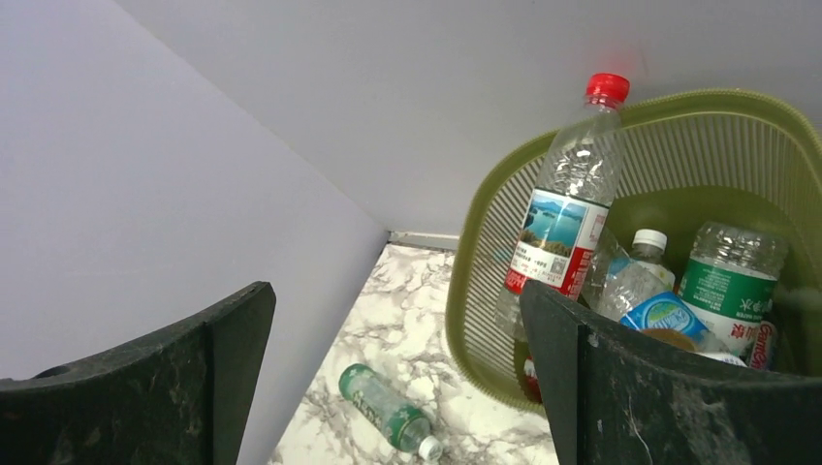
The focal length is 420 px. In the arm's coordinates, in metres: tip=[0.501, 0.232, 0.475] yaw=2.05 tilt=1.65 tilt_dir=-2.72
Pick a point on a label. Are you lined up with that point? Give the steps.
Label: at (563, 223)
Where the gripper would land, going straight down: below the image
Gap right in the image ≈ 0.042 m
Gap up in the image ≈ 0.148 m
Image right, in the arm's axes = (cos(yaw), sin(yaw)) = (cos(2.05), sin(2.05)) = (-0.461, 0.887)
Image up, in the arm's axes = (-sin(yaw), cos(yaw)) = (-0.887, -0.461)
Move = gap right × image right + gap up × image up = 0.042 × (-0.461, 0.887) + 0.148 × (-0.887, -0.461) = (-0.151, -0.031) m
New position = tip + move = (0.501, 0.232) + (-0.151, -0.031) = (0.350, 0.201) m
Distance to move = √((-0.151)² + (-0.031)²) = 0.154 m
Lined up (within 0.02 m)? 0.154 ≥ 0.02, so no
